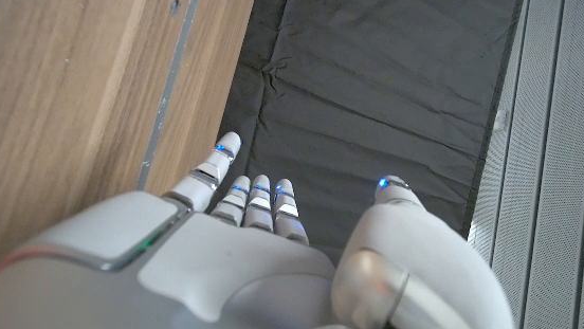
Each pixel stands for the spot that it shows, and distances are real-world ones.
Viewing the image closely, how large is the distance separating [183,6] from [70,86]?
0.150 metres

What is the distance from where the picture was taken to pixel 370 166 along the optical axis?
70.2 centimetres

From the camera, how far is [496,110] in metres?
0.784

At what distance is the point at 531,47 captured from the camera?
145.5 centimetres

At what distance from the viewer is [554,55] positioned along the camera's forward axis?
4.278ft

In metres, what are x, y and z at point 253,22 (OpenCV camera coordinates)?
(-0.099, -0.342, 0.629)

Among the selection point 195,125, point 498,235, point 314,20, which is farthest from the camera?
point 498,235

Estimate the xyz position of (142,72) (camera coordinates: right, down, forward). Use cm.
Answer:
(-12.5, -7.1, 20.7)

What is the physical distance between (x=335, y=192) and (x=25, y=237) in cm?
60.5

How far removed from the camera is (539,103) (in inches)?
51.84

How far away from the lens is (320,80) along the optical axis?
0.673m

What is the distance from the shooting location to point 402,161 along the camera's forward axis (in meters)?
0.725

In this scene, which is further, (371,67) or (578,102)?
(578,102)

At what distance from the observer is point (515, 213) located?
1275 mm

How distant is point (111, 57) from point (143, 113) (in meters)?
0.060

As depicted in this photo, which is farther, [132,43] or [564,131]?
[564,131]

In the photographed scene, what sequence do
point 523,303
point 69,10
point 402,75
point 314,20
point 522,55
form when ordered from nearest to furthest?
1. point 69,10
2. point 314,20
3. point 402,75
4. point 523,303
5. point 522,55

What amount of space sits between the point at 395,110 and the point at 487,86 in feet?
1.193

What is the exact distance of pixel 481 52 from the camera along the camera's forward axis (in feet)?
2.565

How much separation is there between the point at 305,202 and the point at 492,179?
1.510 metres

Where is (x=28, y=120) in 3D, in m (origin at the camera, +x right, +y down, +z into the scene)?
(-0.132, -0.020, 0.125)

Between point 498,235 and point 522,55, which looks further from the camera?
point 522,55

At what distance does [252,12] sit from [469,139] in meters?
0.772
